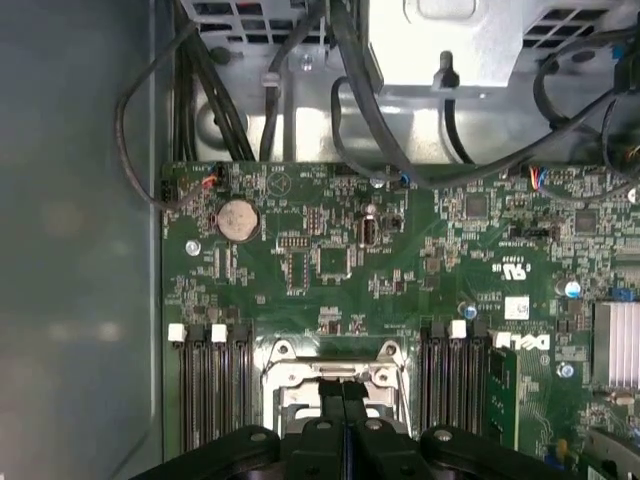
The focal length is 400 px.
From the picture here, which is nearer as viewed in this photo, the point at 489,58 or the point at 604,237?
the point at 489,58

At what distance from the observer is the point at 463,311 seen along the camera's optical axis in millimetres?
208

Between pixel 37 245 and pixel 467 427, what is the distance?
8.23 inches

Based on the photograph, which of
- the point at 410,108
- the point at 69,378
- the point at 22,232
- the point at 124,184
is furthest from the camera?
the point at 410,108

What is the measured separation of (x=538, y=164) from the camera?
0.211 meters

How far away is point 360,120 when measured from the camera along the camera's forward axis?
8.63 inches

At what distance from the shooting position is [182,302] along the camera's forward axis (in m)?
0.207

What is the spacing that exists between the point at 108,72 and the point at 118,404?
5.41 inches

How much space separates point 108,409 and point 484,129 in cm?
22.9

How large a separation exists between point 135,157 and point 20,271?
86 mm

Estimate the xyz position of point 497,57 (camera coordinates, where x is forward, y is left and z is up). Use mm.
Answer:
(123, -56, 59)

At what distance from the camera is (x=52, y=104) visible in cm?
12.5

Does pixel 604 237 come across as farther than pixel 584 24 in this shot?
Yes

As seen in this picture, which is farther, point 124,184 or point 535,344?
point 535,344

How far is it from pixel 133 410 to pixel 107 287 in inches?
2.48

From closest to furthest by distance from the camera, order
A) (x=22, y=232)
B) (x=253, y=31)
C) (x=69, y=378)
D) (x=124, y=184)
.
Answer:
(x=22, y=232)
(x=69, y=378)
(x=124, y=184)
(x=253, y=31)

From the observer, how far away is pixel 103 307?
0.155 metres

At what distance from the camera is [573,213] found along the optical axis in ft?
0.682

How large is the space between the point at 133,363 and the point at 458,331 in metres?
0.153

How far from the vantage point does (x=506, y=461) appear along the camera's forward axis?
0.094m

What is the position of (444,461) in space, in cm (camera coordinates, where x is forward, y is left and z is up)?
(10.2, -3.3, -5.6)

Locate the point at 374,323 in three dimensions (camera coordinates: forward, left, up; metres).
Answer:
(0.208, -0.029, -0.041)

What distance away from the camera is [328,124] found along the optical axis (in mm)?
219
